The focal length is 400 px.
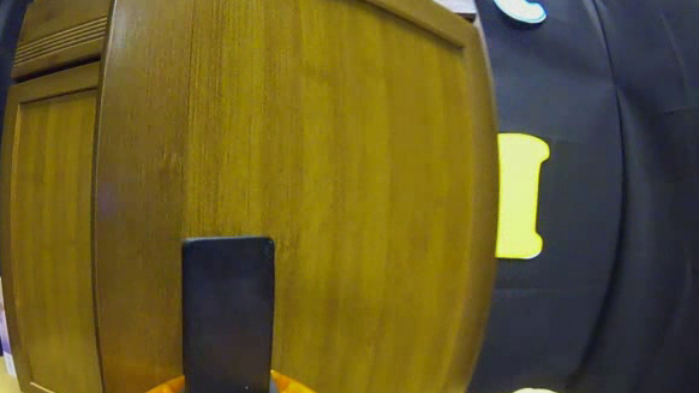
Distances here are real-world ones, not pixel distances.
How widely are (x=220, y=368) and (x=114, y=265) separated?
0.06 meters

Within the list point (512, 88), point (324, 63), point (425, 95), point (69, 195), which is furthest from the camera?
point (512, 88)

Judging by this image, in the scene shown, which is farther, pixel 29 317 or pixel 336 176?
pixel 29 317

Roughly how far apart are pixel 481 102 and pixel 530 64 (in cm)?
71.4

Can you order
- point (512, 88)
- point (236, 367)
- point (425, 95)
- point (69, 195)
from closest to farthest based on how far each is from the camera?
1. point (236, 367)
2. point (425, 95)
3. point (69, 195)
4. point (512, 88)

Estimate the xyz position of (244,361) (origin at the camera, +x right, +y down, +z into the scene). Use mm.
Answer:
(-31, 61, 112)

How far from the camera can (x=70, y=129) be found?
326 mm

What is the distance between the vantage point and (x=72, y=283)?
0.32m

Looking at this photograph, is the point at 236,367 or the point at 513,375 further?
the point at 513,375

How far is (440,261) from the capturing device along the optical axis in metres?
0.26

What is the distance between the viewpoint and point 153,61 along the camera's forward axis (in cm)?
12.3

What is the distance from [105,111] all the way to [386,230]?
0.16 metres

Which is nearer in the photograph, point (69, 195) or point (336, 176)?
point (336, 176)

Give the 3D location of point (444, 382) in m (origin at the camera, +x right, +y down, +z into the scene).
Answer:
(0.093, 0.172, 0.286)

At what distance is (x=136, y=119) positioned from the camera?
120mm

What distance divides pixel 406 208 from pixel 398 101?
0.07 meters

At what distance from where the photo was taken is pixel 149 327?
0.12 meters

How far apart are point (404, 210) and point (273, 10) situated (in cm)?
14.3

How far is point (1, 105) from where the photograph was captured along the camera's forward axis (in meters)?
0.75

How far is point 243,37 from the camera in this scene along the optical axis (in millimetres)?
156

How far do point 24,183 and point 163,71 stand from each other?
0.36 meters

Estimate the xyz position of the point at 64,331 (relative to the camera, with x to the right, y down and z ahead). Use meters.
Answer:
(-0.313, 0.182, 0.325)

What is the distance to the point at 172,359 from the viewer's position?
128 mm
